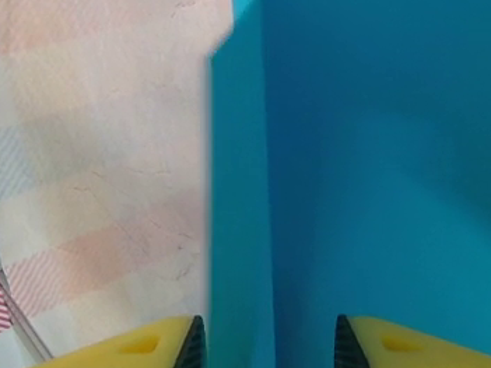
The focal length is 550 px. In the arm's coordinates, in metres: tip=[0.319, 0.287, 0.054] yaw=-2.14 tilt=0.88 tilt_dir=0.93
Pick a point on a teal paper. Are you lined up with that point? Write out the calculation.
Teal paper: at (449, 112)
Where the gripper would land if it went straight down: (410, 255)
Offset right in the image ≈ 0.005 m
Offset up in the image ≈ 0.034 m
Image right, in the arm's axes = (cos(yaw), sin(yaw)) = (cos(-2.14), sin(-2.14)) = (-0.539, -0.842)
Image up, in the arm's axes = (-sin(yaw), cos(yaw)) = (0.842, -0.539)
Move = offset right × image right + offset up × image up = 0.005 × (-0.539, -0.842) + 0.034 × (0.842, -0.539) = (0.026, -0.023) m
Target = tip + move = (0.319, 0.287) + (0.026, -0.023) = (0.345, 0.264) m
Distance to move = √(0.026² + (-0.023)²) = 0.035 m
Lined up (within 0.02 m)? 0.035 ≥ 0.02, so no
